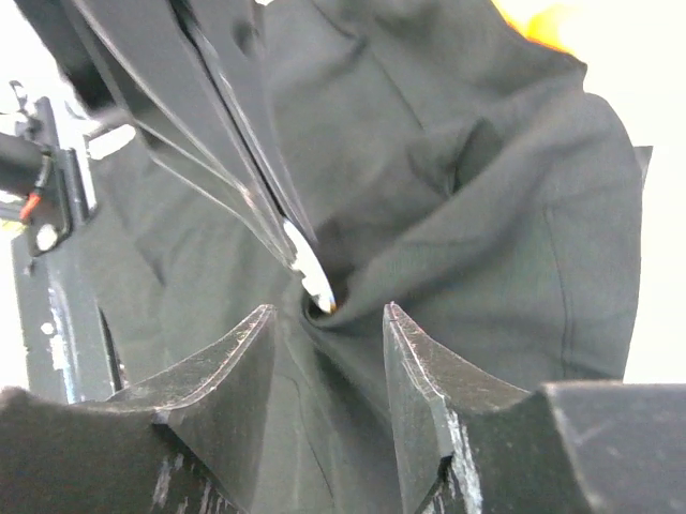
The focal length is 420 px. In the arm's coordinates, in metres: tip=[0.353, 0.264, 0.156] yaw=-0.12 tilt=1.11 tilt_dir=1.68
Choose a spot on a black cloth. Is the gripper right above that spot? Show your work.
Black cloth: pixel (512, 265)
Going straight down, the gripper lands at: (354, 317)
Gap right in the image ~ 0.060 m
Gap up in the image ~ 0.021 m
Image right, in the arm's axes = (cos(yaw), sin(yaw)) = (cos(-0.12), sin(-0.12)) = (0.993, -0.120)
Image up, in the arm's axes = (-sin(yaw), cos(yaw)) = (0.120, 0.993)
Move = gap right * image right + gap up * image up = 0.060 * (0.993, -0.120) + 0.021 * (0.120, 0.993) = (0.062, 0.014) m
Target = tip + move = (0.353, 0.264) + (0.062, 0.014) = (0.415, 0.278) m
Length of the move = sqrt(0.062**2 + 0.014**2) = 0.064 m
Lined up (within 0.02 m)? 0.064 >= 0.02, so no
